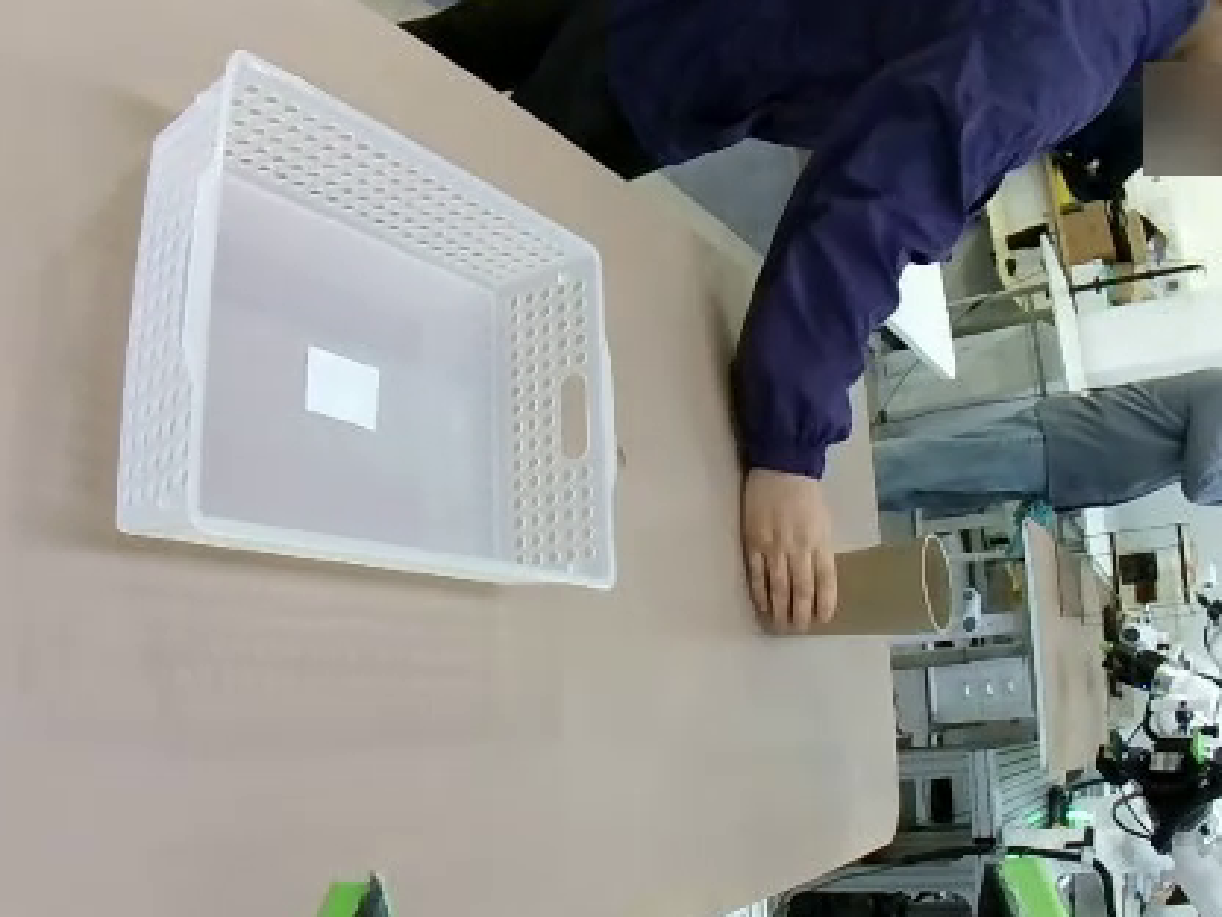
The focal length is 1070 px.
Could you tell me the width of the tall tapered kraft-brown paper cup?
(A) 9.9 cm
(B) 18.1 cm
(A) 9.9 cm
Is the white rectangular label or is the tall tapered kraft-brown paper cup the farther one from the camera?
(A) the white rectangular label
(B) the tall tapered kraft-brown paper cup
(B) the tall tapered kraft-brown paper cup
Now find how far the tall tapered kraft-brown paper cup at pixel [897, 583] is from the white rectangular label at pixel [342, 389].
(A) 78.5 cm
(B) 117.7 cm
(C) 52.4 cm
(C) 52.4 cm
